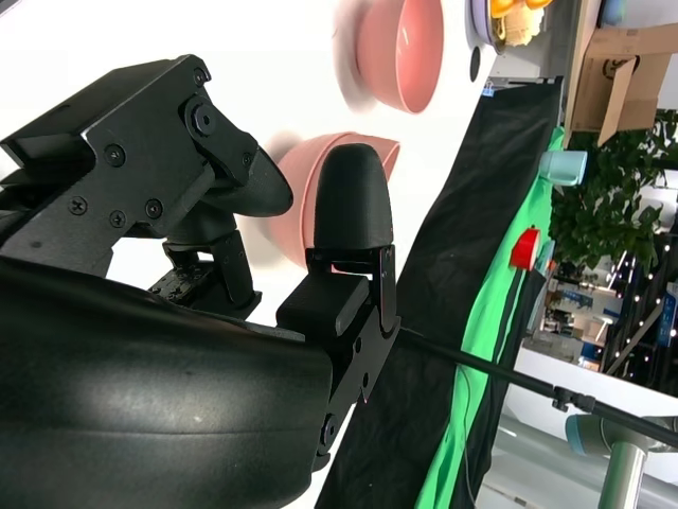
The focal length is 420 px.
Operator: What distance separates the spot at pixel [640, 63] from the camera?
Robot: The depth is 1.71 meters.
Operator: Estimate the extra distance from the camera to the spot at pixel [659, 404] compared with the spot at pixel [523, 452].
Robot: Just about 0.22 meters.
Operator: What's farther from the viewpoint: the pink bowl at [396, 52] or the spot at pixel [605, 358]?
Robot: Farther: the spot at pixel [605, 358]
